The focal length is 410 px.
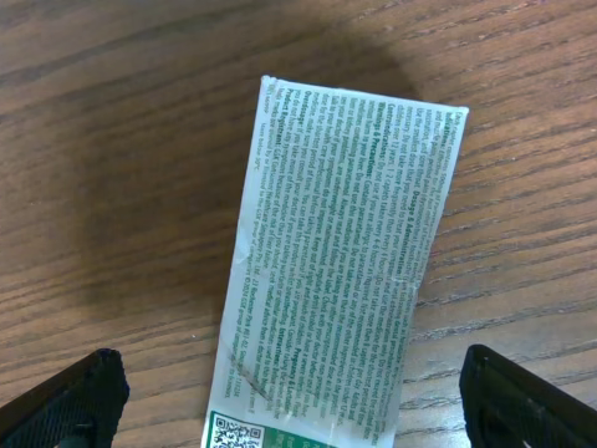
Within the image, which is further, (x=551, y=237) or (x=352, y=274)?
(x=551, y=237)

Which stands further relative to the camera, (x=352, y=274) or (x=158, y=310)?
(x=158, y=310)

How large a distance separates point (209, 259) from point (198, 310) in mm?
18

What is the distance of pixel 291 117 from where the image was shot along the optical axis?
0.099 m

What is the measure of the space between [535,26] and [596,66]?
0.021m

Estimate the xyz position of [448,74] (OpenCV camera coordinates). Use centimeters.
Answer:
(4.6, -4.6, 12.5)

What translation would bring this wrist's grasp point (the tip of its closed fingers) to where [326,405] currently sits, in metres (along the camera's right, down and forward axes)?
(0.011, 0.010, 0.003)

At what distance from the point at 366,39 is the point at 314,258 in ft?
0.240

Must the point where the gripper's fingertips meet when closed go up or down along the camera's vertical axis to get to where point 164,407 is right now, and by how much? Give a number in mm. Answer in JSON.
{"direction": "down", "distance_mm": 30}

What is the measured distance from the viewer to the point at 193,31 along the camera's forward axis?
0.130m

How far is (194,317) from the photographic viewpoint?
0.446 feet

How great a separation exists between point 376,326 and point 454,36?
91mm

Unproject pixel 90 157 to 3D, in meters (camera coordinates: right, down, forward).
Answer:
(-0.072, -0.023, 0.135)

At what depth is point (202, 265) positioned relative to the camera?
0.442ft

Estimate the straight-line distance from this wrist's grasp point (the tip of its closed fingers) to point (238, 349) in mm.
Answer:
12

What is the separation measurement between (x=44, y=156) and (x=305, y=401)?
119 mm

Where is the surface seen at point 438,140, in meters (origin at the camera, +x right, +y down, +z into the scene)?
(0.033, -0.020, 0.095)

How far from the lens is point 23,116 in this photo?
136 millimetres

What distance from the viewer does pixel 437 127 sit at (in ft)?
0.313

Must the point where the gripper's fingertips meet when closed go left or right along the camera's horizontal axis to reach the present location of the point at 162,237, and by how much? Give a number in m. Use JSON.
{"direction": "left", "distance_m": 0.042}

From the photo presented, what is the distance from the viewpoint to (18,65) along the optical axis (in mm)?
135

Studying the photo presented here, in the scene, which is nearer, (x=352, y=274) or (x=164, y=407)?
(x=352, y=274)

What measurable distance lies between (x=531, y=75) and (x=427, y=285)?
7.1 centimetres

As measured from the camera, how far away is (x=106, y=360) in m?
0.086

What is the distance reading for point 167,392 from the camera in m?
0.138
